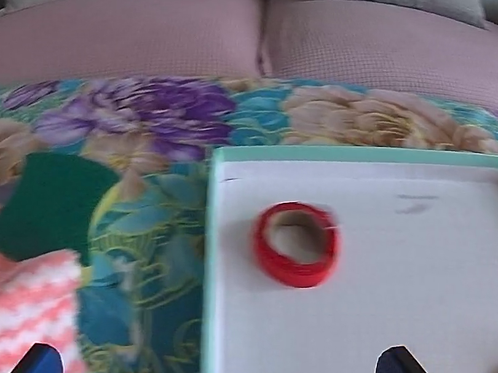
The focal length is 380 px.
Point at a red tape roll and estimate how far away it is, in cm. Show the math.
Pixel: (286, 270)
Opposite edges: (252, 245), (338, 245)
Size in pixels = 338 - 252 = 86 px
Real size ~ 5.3 cm
Distance from the camera = focal length * real size / size in pixels = 380 * 5.3 / 86 = 23.4 cm
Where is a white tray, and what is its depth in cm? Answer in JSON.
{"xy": [463, 262], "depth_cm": 22.6}
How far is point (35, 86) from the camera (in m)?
0.42
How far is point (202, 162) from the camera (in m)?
0.30
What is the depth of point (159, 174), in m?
0.30
